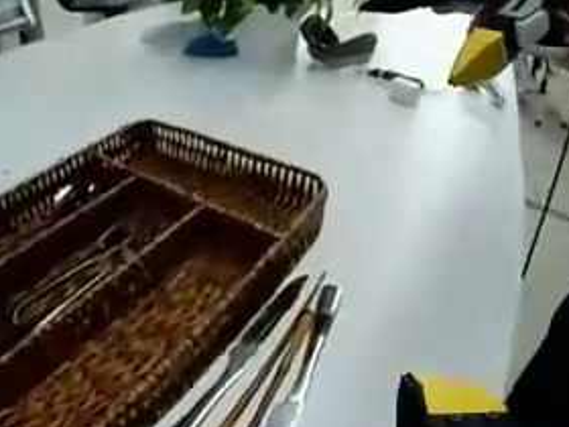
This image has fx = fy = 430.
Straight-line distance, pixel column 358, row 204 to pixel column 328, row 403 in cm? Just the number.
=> 24.6
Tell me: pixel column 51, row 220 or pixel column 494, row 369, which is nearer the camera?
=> pixel column 494, row 369
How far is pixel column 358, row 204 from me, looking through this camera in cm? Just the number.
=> 47.7
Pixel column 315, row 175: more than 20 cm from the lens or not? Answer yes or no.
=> Yes
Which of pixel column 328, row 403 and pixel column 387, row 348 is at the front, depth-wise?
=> pixel column 328, row 403
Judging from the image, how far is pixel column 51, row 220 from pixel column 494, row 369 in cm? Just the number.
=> 44.1
